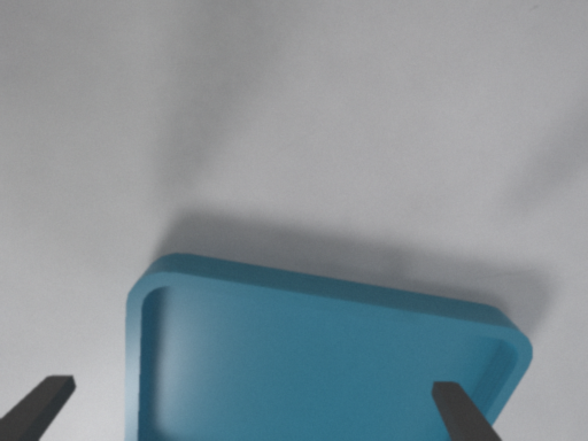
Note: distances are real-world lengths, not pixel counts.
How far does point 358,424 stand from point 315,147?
128mm

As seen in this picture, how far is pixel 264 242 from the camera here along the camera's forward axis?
117 mm

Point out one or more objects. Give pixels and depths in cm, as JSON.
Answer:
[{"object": "tray", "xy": [303, 356], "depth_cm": 13.3}]

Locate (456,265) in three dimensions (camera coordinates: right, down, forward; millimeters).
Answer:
(61, 17, 122)

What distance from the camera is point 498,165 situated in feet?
0.35

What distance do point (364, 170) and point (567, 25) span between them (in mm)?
69

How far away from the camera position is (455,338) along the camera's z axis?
5.14 inches

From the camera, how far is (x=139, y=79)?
0.318ft

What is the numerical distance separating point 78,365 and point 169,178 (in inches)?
3.80

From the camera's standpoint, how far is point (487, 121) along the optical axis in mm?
102

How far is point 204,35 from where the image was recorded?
93 millimetres

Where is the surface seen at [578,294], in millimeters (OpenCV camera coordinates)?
(112, 29, 127)

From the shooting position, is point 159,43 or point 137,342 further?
point 137,342

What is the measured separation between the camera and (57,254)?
11.8cm

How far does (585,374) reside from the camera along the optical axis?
0.468 feet

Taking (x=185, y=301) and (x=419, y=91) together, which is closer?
(x=419, y=91)

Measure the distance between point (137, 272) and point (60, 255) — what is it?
0.092 feet

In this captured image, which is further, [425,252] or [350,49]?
[425,252]
